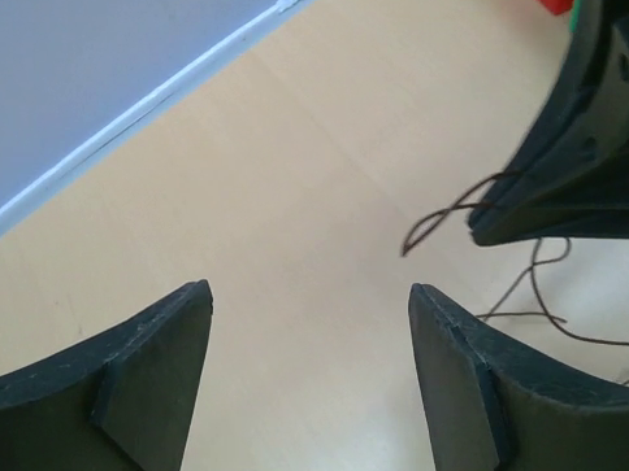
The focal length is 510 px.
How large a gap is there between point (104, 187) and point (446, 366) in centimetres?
47.9

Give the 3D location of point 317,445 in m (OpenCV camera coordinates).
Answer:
(0.002, 0.150, 0.362)

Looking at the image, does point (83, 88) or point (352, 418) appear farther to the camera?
point (83, 88)

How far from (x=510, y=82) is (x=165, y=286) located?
1.140ft

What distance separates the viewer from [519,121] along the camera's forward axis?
1.362ft

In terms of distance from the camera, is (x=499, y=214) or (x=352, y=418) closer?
(x=499, y=214)

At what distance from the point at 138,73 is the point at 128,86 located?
0.70 inches

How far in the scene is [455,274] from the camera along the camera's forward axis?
0.381 m

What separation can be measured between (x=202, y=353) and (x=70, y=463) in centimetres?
7.3

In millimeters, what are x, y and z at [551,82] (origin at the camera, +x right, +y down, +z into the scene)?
(200, -129, 421)

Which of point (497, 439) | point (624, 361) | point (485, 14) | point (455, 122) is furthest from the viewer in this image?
point (485, 14)

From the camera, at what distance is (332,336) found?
389 millimetres

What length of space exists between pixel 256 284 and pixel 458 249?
0.165 meters

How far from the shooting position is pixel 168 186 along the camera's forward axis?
1.615ft

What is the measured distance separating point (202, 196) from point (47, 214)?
0.174 metres

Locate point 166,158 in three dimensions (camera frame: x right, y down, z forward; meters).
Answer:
(-0.146, -0.076, 0.506)

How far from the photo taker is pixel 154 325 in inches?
4.27

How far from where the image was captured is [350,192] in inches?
17.07

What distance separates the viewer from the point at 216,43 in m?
0.553

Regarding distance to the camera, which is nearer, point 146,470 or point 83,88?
point 146,470

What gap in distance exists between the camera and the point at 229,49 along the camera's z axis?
547 millimetres

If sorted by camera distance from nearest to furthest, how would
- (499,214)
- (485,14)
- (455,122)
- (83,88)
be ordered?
(499,214) → (455,122) → (485,14) → (83,88)

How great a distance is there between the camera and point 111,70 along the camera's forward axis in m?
0.511
